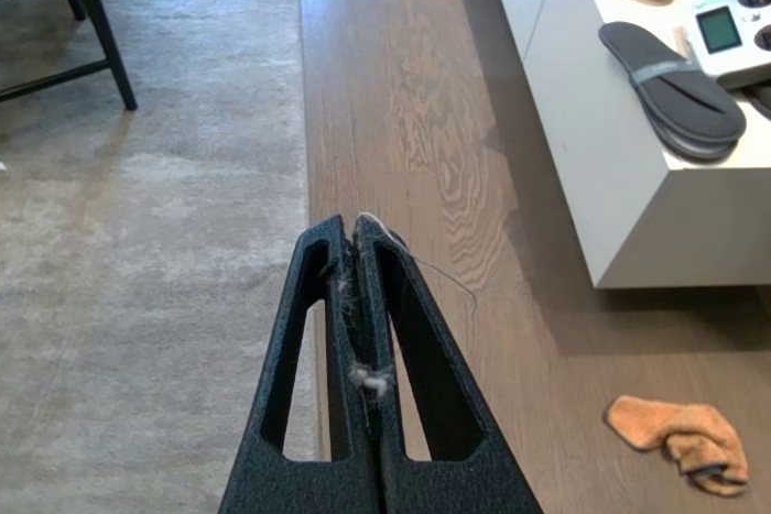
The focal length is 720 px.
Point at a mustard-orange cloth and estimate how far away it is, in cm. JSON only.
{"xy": [685, 426], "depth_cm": 112.9}
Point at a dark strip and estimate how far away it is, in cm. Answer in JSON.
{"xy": [73, 74], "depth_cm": 147.9}
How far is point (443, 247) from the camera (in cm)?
138.3
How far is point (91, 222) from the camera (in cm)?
142.1
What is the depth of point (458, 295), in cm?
132.0
